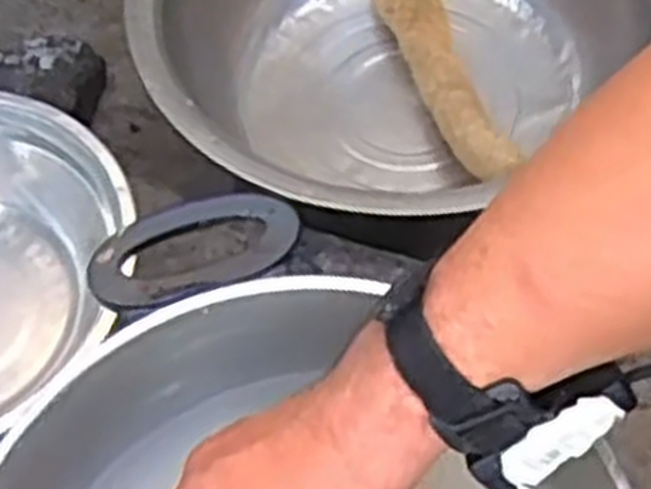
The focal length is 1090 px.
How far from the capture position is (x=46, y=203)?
0.75 metres

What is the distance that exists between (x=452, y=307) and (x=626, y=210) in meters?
0.08

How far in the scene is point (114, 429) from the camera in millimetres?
566

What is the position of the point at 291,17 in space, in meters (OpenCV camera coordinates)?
(-0.031, -0.208, 0.993)

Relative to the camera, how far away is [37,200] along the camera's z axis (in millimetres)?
747

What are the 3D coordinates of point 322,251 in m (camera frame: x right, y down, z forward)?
(-0.001, 0.004, 0.781)

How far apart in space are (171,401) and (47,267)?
0.23m

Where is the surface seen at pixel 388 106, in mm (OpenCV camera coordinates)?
(55, -122, 952)

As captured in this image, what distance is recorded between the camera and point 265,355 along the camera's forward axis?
0.57m

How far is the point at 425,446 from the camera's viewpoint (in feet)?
1.29

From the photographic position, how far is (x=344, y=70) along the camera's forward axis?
0.97 metres

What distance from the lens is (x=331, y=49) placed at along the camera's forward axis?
3.214 ft

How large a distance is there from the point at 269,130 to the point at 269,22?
11.8 cm

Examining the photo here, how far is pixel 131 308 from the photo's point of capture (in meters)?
0.53

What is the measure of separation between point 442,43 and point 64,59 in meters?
0.32

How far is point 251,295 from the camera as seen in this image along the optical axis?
1.705 ft
